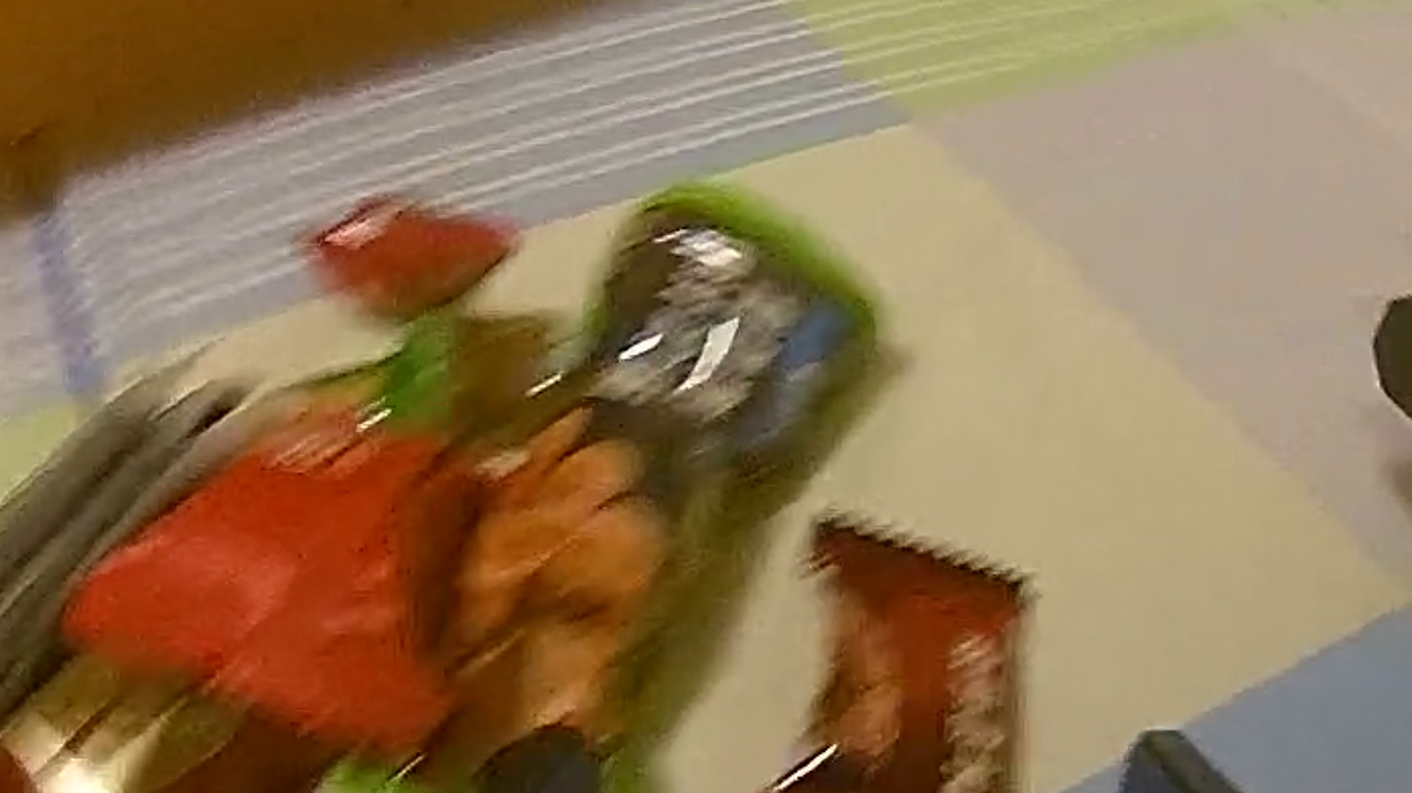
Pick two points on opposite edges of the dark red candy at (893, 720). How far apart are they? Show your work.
Real span: about 2.9 cm
Endpoints: (813, 700), (1020, 753)
Span in pixels = sqrt((1020 - 813)^2 + (753 - 700)^2) = 214 px
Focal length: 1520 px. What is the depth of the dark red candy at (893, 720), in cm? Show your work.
Distance from the camera = focal length * real span / span in pixels = 1520 * 2.9 / 214 = 20.6 cm
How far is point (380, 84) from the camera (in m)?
0.313
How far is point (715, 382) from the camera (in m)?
0.223
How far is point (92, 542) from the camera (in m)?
0.180
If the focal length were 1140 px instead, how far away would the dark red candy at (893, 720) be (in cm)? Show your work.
Distance from the camera = focal length * real span / span in pixels = 1140 * 2.9 / 214 = 15.4 cm
